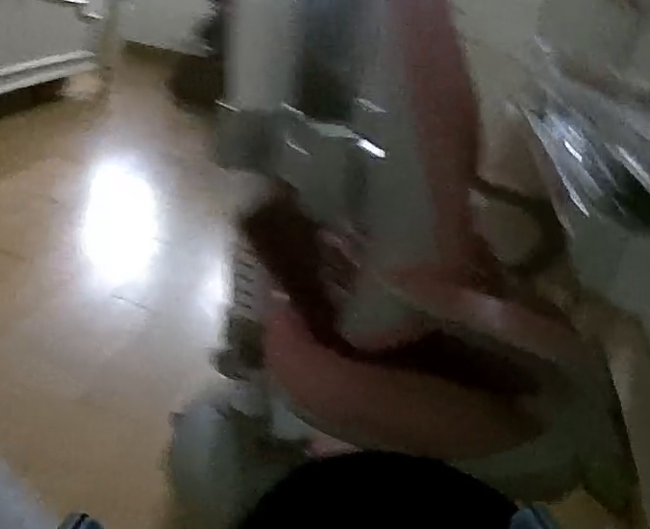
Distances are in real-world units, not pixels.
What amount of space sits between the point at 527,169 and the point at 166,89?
2365mm

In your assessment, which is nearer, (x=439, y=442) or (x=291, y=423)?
(x=439, y=442)

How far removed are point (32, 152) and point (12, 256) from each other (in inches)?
27.06

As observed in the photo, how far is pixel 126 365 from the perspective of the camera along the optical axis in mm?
1129

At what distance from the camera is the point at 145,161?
6.646 feet

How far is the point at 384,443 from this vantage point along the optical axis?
0.580 m

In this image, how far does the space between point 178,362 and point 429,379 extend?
0.725 meters

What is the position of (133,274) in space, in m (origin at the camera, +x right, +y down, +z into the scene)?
(-0.471, 0.016, 1.409)

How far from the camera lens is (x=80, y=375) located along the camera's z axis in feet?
3.480

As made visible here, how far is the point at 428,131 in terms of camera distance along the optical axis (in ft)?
1.544

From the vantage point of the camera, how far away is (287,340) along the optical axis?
0.657 meters

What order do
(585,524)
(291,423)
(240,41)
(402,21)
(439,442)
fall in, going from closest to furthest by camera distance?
1. (402,21)
2. (439,442)
3. (240,41)
4. (291,423)
5. (585,524)

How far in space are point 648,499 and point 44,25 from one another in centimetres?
241.5

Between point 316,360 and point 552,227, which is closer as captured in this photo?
point 316,360

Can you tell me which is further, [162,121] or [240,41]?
[162,121]

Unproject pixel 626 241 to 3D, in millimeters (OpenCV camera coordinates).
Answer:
(216, -23, 389)

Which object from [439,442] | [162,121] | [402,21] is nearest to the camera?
[402,21]

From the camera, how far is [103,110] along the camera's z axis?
2397 mm

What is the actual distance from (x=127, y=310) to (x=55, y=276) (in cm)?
21.5

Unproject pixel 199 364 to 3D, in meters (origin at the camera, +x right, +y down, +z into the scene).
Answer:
(-0.260, 0.203, 1.196)

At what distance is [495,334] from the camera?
444 mm

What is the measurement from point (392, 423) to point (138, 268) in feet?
3.370

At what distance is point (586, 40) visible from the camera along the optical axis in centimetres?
202.3
